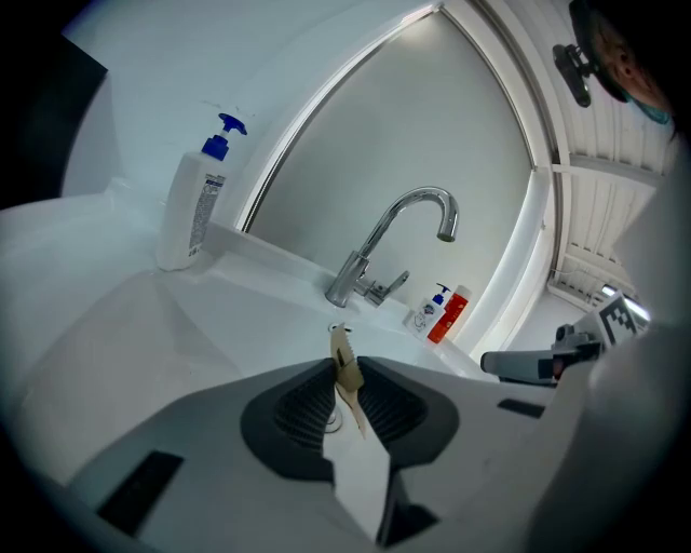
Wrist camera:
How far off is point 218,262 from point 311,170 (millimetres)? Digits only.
340
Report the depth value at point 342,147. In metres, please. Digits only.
0.392
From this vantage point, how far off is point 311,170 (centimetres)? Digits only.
38.9
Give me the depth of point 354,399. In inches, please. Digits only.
3.8
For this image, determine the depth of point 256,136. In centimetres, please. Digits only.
20.0
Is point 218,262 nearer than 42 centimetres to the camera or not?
yes
